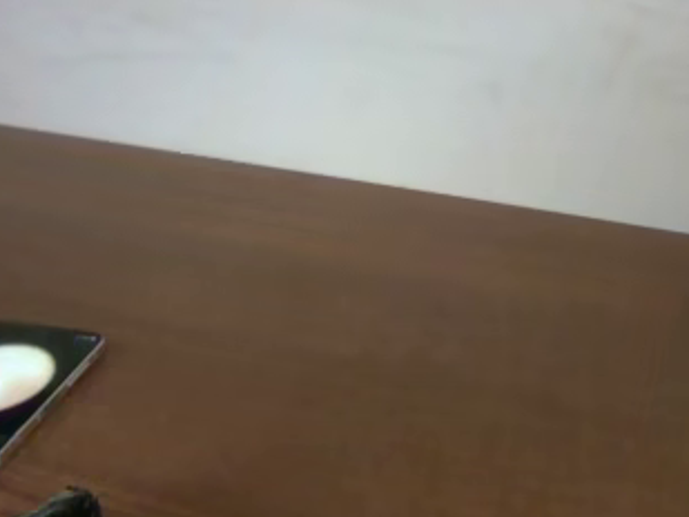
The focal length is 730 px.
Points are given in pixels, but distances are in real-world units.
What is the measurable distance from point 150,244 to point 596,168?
0.355 m

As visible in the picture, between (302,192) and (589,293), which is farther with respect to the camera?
(302,192)

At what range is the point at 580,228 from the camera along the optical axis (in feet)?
1.927

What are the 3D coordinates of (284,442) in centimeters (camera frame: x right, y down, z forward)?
(-2.8, 9.0, 36.3)

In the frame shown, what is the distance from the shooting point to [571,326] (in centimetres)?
45.6

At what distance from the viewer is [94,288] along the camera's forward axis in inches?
19.32

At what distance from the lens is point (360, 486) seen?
13.21 inches

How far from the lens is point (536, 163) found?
0.599 metres

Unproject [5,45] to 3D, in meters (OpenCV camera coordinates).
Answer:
(-0.304, -0.195, 0.717)

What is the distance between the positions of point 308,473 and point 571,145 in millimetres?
369

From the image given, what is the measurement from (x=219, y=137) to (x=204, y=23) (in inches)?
3.93

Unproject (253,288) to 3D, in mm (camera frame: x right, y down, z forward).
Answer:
(-58, 20, 493)

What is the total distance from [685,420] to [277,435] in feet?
0.716

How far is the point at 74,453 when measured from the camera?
1.173 feet

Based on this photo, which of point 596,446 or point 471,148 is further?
point 471,148

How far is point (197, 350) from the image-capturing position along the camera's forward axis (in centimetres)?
43.1

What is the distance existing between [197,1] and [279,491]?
451 millimetres

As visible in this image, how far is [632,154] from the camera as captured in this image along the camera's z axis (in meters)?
0.568

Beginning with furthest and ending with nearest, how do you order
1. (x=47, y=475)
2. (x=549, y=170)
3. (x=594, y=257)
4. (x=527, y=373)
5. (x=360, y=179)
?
(x=360, y=179) → (x=549, y=170) → (x=594, y=257) → (x=527, y=373) → (x=47, y=475)

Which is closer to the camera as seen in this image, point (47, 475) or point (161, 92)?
point (47, 475)

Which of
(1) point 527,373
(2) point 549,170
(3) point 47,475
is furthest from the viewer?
(2) point 549,170

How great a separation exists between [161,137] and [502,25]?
33.4cm

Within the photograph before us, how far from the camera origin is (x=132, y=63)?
0.683 m
